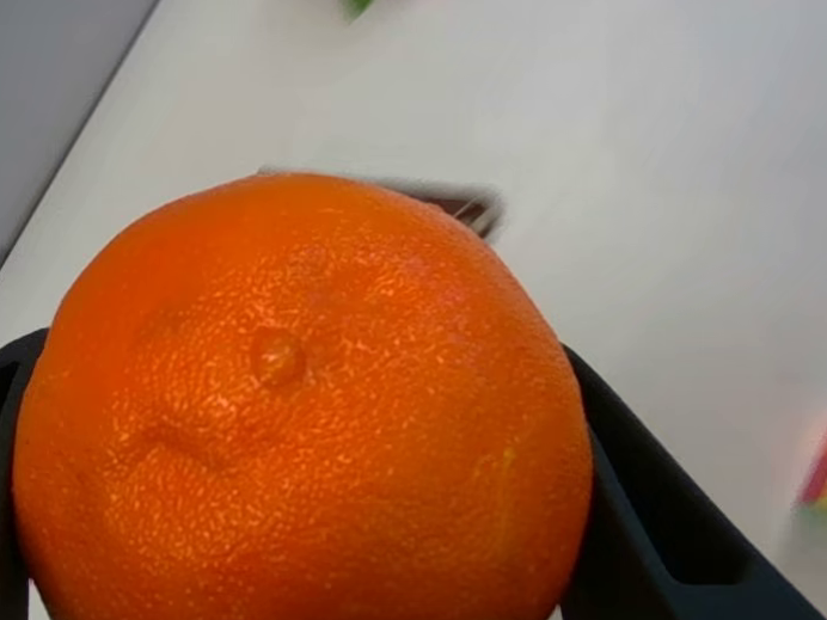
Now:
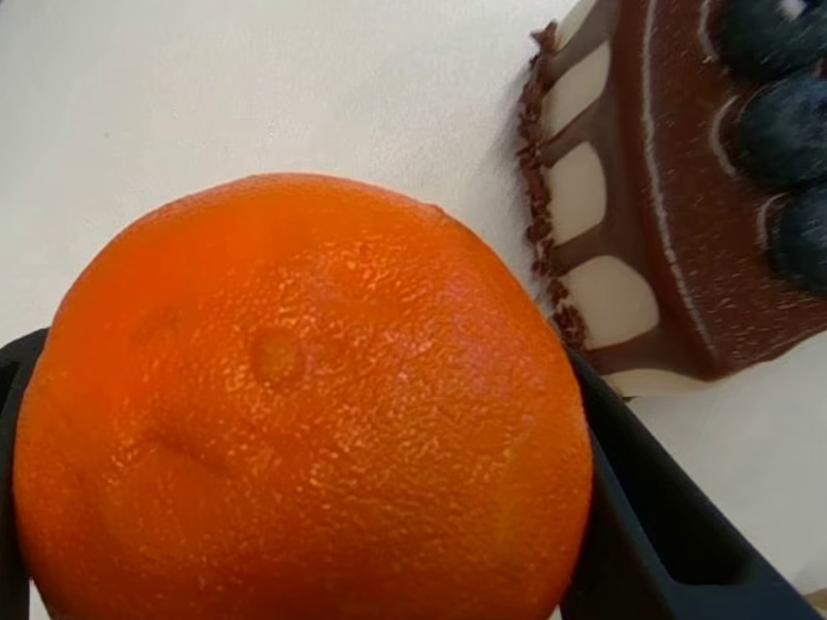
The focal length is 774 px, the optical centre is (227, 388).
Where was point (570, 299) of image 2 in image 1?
hidden
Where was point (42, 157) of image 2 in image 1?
[53, 283]
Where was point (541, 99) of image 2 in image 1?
hidden
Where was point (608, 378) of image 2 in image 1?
hidden
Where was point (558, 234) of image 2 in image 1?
hidden
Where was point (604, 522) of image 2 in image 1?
on the gripper
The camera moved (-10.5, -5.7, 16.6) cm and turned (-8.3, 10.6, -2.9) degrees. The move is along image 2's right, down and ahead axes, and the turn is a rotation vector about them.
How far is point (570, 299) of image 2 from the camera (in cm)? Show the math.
Match in image 1: hidden, so can't triangulate
Depth ≈ 14.8 cm
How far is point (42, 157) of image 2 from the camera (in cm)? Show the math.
Match in image 1: (53, 283)
Lens distortion: small
Without the rotation = (53, 283) rotated by (8.3, -10.6, 2.9) degrees = (-106, 141)
Shift in x = -106 - 42 = -148 px
Pixels from centre = -106 - 227 = -333 px
Depth = (focal length · move right - pixels from centre · move ahead) / shift = (774 · (-10.5) - (-333) · 16.6) / (-148) = (-8127 - (-5527.8)) / (-148) = -2599.2 / (-148) = 17.6 cm
